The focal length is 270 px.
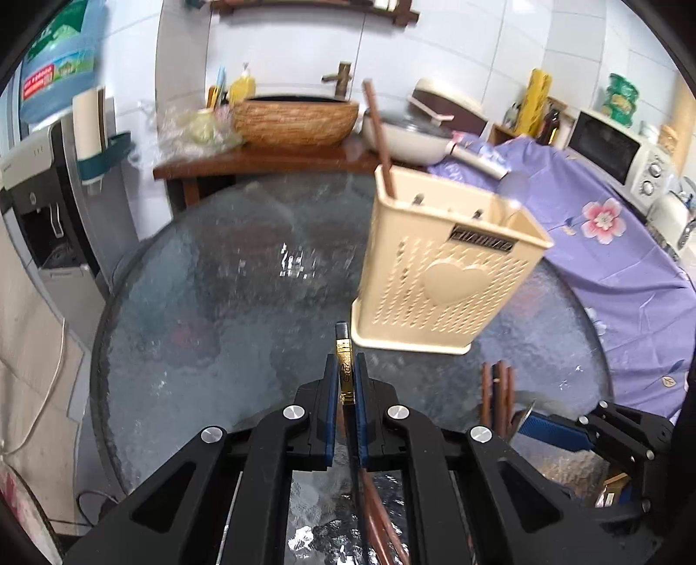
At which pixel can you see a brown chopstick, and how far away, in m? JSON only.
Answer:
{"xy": [378, 139], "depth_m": 0.182}

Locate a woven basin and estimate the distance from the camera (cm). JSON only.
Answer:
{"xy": [296, 121], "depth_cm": 56.4}

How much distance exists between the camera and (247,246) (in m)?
0.35

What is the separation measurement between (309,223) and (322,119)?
0.38 meters

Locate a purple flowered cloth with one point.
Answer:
[609,243]

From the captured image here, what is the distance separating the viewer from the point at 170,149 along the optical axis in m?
0.54

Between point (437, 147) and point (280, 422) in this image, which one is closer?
point (280, 422)

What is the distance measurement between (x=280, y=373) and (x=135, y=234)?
0.89m

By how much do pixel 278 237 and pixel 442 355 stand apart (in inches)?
10.71

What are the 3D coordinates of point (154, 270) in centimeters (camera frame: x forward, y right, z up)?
(29.3, -26.2, 3.0)

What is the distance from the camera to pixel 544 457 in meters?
0.19

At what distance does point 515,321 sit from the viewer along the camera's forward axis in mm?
321

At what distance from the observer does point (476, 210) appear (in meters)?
0.22

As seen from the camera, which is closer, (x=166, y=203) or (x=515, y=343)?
(x=515, y=343)

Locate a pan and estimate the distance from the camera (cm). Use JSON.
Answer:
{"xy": [409, 130], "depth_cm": 59.8}

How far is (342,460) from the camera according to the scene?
185mm

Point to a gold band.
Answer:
[343,347]

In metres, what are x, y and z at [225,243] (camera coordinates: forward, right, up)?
(0.350, -0.175, 0.071)

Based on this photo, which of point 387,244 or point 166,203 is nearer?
point 387,244

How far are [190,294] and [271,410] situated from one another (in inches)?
6.76

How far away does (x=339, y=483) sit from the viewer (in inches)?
6.74

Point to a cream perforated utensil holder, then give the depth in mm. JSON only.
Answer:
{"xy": [443, 278], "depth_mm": 191}

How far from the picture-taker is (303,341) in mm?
261
